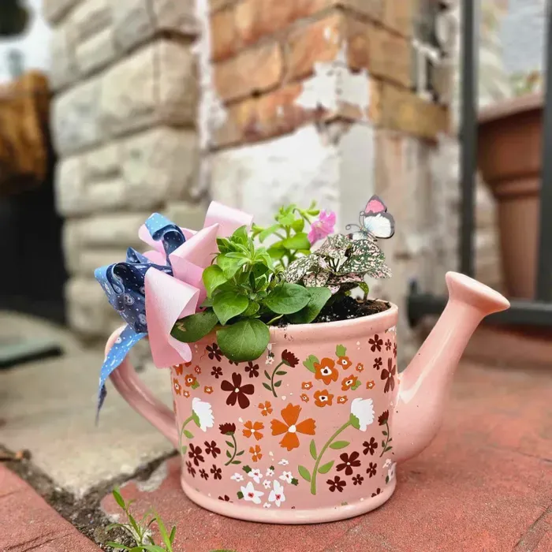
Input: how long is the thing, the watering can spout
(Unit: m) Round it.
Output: Based on the photo, the length of the watering can spout is estimated at 0.13 meters.
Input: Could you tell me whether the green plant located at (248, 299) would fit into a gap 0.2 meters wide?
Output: yes
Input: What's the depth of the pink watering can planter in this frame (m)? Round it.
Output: In this image, the depth of the pink watering can planter is roughly 0.48 meters.
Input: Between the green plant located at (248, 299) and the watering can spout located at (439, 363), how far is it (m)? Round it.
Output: The watering can spout located at (439, 363) and the green plant located at (248, 299) are 0.14 meters apart.
